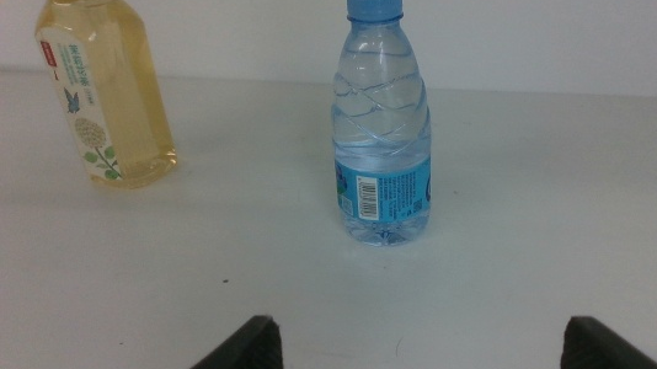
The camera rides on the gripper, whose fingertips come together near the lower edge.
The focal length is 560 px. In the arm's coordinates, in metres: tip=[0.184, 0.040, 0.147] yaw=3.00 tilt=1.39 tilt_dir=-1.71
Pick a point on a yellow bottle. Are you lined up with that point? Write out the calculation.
Yellow bottle: pixel (106, 95)
Where the gripper would land, going straight down: below the image
Error right in the image ≈ -0.221 m
Error up in the image ≈ 0.312 m
Image right, in the arm's axes = (cos(yaw), sin(yaw)) = (cos(3.00), sin(3.00)) = (-0.990, 0.141)
Image up, in the arm's axes = (-sin(yaw), cos(yaw)) = (-0.141, -0.990)
Move = error right × image right + error up × image up = -0.221 × (-0.990, 0.141) + 0.312 × (-0.141, -0.990) = (0.175, -0.340) m
Goal = tip + move = (0.184, 0.040) + (0.175, -0.340) = (0.359, -0.300) m
Length of the move = √(0.175² + (-0.340)²) = 0.382 m
Lined up (within 0.02 m)? 0.382 ≥ 0.02, so no
